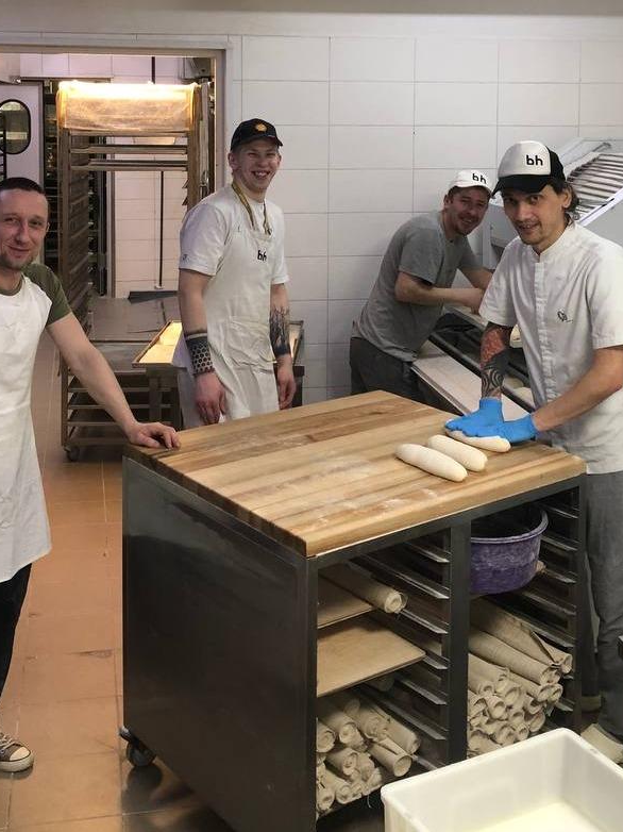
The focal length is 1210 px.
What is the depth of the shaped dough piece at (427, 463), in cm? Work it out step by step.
Edge pixels: (397, 447), (467, 477)
Actual span ≈ 16.9 cm
Span in the image = √((467 - 397)² + (477 - 447)²) = 76 px
Depth = focal length × actual span / span in the image = 1210 × 16.9 / 76 = 269.1 cm
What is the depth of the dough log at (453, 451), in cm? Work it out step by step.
Edge pixels: (429, 438), (485, 466)
Actual span ≈ 14.4 cm
Span in the image = √((485 - 429)² + (466 - 438)²) = 63 px
Depth = focal length × actual span / span in the image = 1210 × 14.4 / 63 = 276.6 cm
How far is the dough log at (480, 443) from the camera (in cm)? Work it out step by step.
Edge pixels: (450, 436), (511, 445)
Actual span ≈ 14.6 cm
Span in the image = √((511 - 450)² + (445 - 436)²) = 62 px
Depth = focal length × actual span / span in the image = 1210 × 14.6 / 62 = 284.9 cm
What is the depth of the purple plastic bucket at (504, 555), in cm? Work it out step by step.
Edge pixels: (509, 509), (509, 592)
Actual span ≈ 19.0 cm
Span in the image = 592 - 509 = 83 px
Depth = focal length × actual span / span in the image = 1210 × 19.0 / 83 = 277.0 cm
